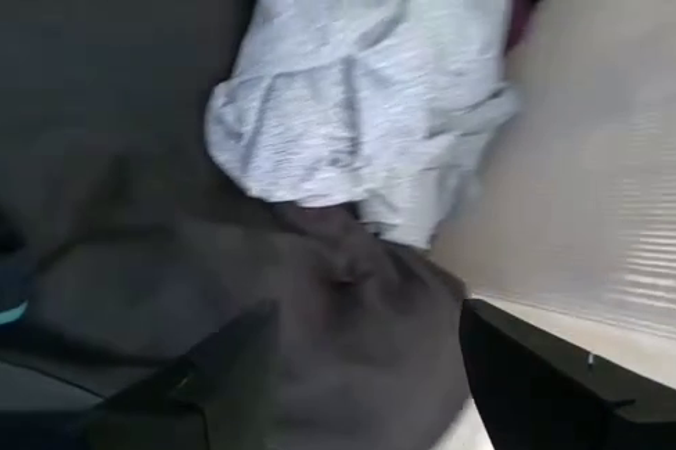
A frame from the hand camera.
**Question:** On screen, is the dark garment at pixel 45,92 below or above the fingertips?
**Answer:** above

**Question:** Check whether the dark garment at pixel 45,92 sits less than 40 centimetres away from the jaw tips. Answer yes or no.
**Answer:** yes

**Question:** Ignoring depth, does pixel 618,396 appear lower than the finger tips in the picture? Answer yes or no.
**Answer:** yes

